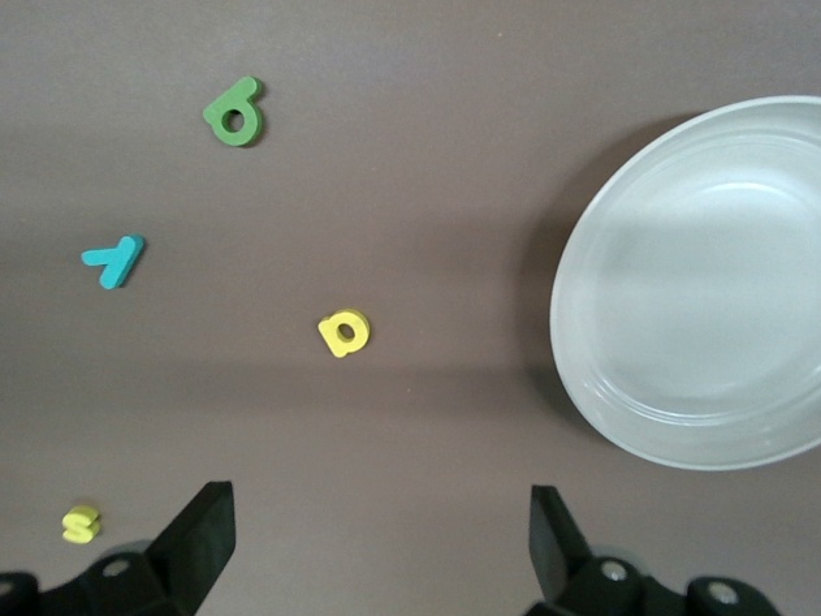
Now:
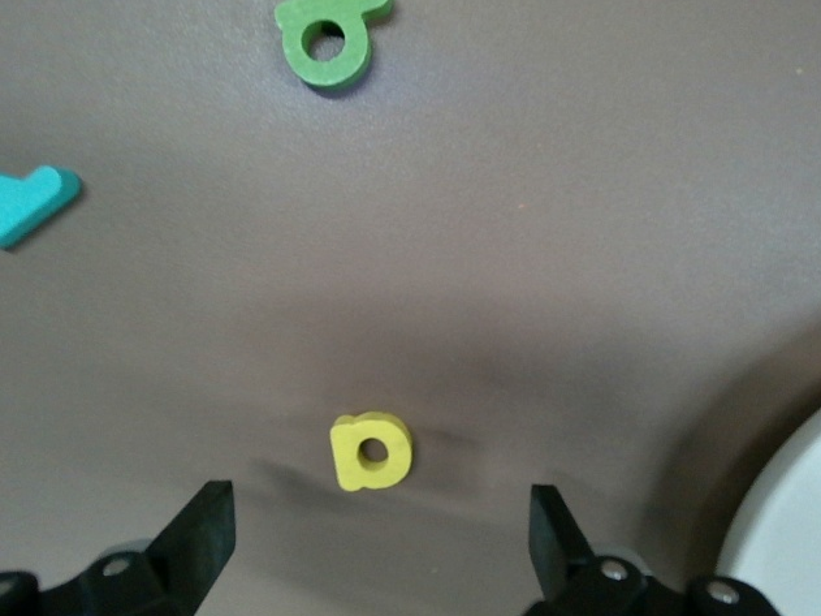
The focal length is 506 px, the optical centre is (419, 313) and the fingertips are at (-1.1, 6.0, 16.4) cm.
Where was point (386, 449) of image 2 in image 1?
[352, 327]
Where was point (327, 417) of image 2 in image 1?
[314, 321]
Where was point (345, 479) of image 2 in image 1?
[336, 351]
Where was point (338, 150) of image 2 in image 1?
[265, 173]
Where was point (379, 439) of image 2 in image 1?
[346, 323]
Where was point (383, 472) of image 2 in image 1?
[354, 340]
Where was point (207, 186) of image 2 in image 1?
[206, 218]
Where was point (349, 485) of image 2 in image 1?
[339, 353]
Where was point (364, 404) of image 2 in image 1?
[332, 306]
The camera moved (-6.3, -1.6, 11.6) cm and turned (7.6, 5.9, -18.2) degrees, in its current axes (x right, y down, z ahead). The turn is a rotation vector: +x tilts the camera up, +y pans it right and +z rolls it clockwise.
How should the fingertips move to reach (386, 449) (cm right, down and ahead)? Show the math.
In image 1: (352, 327)
Lens distortion: small
Corrected for the turn = (352, 327) rotated by (-7.6, -5.9, 18.2) degrees = (286, 364)
Parallax in x = 286 − 386 = -100 px
Pixels from centre = 286 − 419 = -133 px
Depth = (focal length × move right − pixels from centre × move ahead) ÷ parallax = (506 × (-6.3) − (-133) × 11.6) ÷ (-100) = (-3187.8 − (-1542.8)) ÷ (-100) = -1645 ÷ (-100) = 16.4 cm
Right of the camera = (x − centre x) × depth ÷ focal length = (386 − 419) × 16.4 ÷ 506 = -1.1 cm
Down from the camera = (y − centre y) × depth ÷ focal length = (449 − 313) × 16.4 ÷ 506 = 4.4 cm
Offset = (right, down, depth) − fingertips = (-1.1, 4.4, 16.4) − (-1.1, 6.0, 16.4) = (0.0, -1.6, 0.0) cm
Between the fingers? maybe
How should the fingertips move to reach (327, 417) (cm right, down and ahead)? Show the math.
In image 1: (314, 321)
Lens distortion: small
Corrected for the turn = (314, 321) rotated by (-7.6, -5.9, 18.2) degrees = (250, 346)
Parallax in x = 250 − 327 = -77 px
Pixels from centre = 250 − 419 = -169 px
Depth = (focal length × move right − pixels from centre × move ahead) ÷ parallax = (506 × (-6.3) − (-169) × 11.6) ÷ (-77) = (-3187.8 − (-1960.4)) ÷ (-77) = -1227.4 ÷ (-77) = 15.9 cm
Right of the camera = (x − centre x) × depth ÷ focal length = (327 − 419) × 15.9 ÷ 506 = -2.9 cm
Down from the camera = (y − centre y) × depth ÷ focal length = (417 − 313) × 15.9 ÷ 506 = 3.3 cm
Offset = (right, down, depth) − fingertips = (-2.9, 3.3, 15.9) − (-1.1, 6.0, 16.4) = (-1.8, -2.7, -0.5) cm
Between the fingers? no
